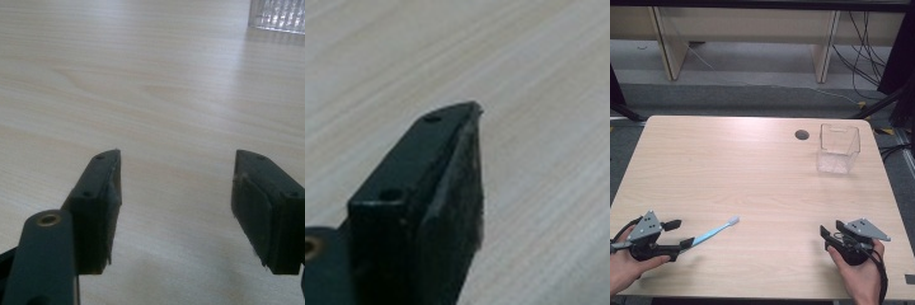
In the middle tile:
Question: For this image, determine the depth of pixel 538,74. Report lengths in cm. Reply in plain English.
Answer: The range from the camera to pixel 538,74 is 18.3 cm.

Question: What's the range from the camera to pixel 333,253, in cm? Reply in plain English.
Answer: From the lens, pixel 333,253 is about 7.2 cm away.

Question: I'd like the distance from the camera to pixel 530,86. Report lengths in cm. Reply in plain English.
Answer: Looking through the camera, pixel 530,86 is about 18.0 cm away.

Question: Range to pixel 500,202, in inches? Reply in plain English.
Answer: Pixel 500,202 lies at roughly 6.2 in from the camera.

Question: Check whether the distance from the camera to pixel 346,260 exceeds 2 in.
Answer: Yes

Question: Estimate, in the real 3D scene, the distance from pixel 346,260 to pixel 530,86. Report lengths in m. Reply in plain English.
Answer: In the real scene, pixel 346,260 and pixel 530,86 are separated by 0.121 m, point to point.

